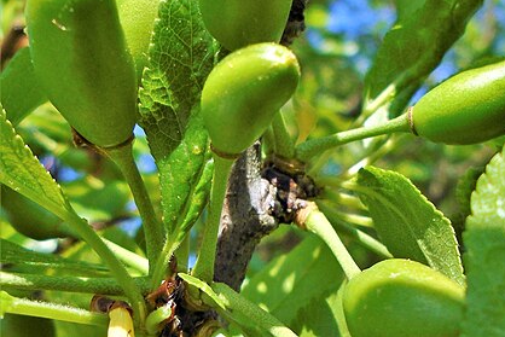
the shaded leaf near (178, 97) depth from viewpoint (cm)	12.8
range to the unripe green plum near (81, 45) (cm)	11.9
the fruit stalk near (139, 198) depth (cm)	13.6
